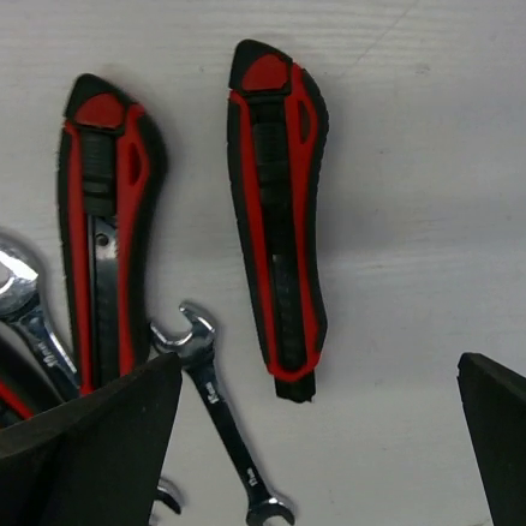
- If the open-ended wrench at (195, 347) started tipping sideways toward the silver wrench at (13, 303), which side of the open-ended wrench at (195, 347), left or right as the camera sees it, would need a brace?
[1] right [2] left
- [2] left
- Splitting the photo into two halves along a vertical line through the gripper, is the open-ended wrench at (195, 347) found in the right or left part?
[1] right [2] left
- [2] left
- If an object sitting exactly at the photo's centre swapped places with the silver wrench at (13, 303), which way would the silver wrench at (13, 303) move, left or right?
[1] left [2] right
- [2] right
